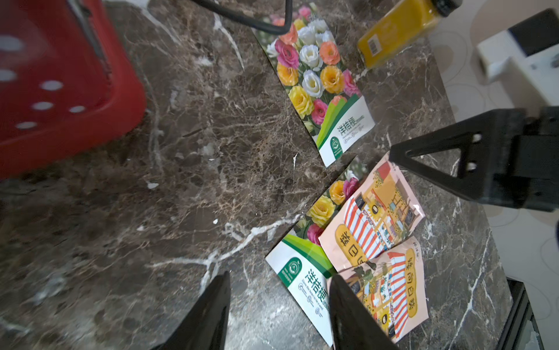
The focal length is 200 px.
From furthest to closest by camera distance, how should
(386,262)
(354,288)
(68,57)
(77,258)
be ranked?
(386,262), (354,288), (77,258), (68,57)

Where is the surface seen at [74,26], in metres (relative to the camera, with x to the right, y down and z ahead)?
(-0.085, -0.058, 0.082)

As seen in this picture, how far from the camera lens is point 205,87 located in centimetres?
18.5

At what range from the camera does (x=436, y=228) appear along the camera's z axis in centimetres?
32.5

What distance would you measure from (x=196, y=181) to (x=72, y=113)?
0.085 meters

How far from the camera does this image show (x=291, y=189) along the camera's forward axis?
0.696 feet

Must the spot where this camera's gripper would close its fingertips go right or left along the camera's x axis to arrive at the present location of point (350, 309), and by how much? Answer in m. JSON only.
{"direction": "right", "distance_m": 0.026}

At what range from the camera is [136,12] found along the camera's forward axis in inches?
6.57

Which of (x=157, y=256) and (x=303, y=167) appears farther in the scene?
(x=303, y=167)

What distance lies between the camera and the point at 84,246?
0.134 m

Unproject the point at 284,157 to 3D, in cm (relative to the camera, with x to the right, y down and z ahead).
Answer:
(0.7, -1.8, 21.3)

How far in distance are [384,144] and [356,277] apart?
0.591ft

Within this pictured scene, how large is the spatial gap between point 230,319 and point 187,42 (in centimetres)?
23.5

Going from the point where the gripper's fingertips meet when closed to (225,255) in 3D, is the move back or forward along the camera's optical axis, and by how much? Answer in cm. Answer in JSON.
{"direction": "forward", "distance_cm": 7.8}

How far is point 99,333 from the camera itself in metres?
0.131

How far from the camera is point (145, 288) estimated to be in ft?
0.477

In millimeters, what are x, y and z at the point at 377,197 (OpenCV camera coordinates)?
(134, 29, 264)

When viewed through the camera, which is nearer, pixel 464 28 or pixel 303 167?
pixel 303 167

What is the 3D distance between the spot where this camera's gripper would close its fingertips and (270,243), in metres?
0.100

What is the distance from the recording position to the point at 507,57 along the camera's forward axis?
16.2 cm

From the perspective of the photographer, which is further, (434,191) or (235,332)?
(434,191)

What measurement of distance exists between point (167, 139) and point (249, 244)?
4.42 inches

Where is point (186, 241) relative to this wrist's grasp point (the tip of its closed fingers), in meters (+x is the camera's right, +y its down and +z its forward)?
(-0.075, 0.001, 0.066)

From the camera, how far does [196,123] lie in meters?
0.177

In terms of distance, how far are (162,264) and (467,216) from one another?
508 mm

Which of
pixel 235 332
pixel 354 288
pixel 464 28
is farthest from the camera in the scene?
pixel 464 28

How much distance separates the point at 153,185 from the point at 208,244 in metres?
0.063
